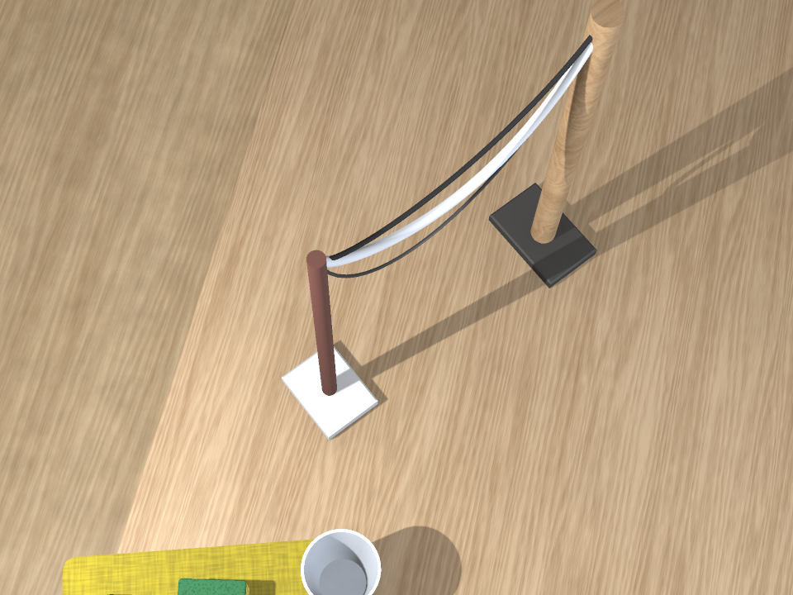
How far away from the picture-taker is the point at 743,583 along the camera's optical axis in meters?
1.301

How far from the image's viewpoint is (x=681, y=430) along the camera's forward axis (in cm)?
135.8

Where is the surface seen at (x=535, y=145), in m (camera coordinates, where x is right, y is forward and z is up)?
(0.159, 1.480, 0.174)

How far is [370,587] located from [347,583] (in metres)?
0.058

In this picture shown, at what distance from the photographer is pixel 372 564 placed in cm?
124.6

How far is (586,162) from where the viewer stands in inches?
57.97

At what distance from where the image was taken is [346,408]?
134.5cm

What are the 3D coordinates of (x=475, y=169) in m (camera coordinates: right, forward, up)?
(0.089, 1.467, 0.145)

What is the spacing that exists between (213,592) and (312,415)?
208mm

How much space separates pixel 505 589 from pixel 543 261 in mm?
355

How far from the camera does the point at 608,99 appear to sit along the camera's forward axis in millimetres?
1503

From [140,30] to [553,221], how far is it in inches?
52.68

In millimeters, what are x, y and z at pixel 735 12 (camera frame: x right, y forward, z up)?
(406, 1550, 341)

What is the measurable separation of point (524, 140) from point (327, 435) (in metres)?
0.395

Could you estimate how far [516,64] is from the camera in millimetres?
1519

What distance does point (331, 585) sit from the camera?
128.7 centimetres

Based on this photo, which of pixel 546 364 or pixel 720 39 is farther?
pixel 720 39

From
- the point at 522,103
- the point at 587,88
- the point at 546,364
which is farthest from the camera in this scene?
the point at 522,103

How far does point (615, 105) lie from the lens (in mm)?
1501

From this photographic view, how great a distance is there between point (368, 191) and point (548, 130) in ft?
0.729

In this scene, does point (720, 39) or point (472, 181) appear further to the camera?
point (720, 39)

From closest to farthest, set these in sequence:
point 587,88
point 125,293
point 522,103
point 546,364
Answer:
point 587,88 → point 546,364 → point 522,103 → point 125,293
